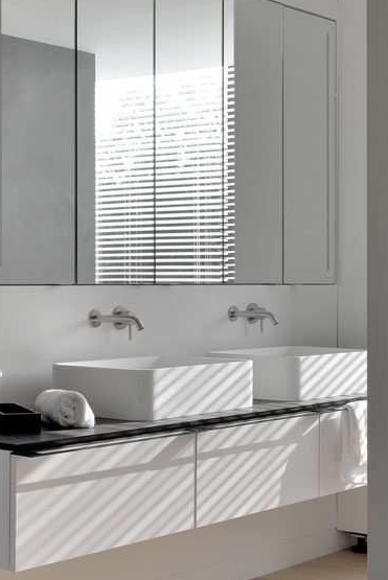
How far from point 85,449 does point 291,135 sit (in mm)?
2371

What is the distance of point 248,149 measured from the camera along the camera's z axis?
4.99 meters

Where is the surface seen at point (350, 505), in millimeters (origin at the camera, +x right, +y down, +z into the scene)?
(739, 1018, 5524)

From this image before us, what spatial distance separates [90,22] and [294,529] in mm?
2440

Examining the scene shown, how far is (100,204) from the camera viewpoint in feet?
14.0

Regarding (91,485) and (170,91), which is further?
(170,91)

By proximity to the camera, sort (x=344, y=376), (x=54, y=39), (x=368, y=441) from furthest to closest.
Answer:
1. (x=344, y=376)
2. (x=54, y=39)
3. (x=368, y=441)

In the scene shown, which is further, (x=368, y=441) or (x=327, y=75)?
(x=327, y=75)

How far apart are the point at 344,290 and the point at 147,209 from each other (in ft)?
4.70

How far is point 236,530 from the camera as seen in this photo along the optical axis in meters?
4.86

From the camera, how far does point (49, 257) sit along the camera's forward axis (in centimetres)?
403

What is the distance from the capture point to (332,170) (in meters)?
5.50

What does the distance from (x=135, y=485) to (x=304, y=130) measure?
2.36 meters

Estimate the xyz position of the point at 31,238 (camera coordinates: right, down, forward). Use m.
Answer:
(-0.56, -0.18, 3.97)

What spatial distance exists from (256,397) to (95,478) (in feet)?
4.67

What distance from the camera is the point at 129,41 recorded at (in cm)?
436

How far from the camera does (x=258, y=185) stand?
5.06 m

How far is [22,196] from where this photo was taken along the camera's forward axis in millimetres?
3936

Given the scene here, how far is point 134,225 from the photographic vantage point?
173 inches

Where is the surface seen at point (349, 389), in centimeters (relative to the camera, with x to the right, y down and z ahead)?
(66, 42, 494)

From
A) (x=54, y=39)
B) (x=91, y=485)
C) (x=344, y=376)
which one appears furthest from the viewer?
(x=344, y=376)

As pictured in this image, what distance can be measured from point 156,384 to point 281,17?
2124 millimetres

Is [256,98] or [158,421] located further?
[256,98]
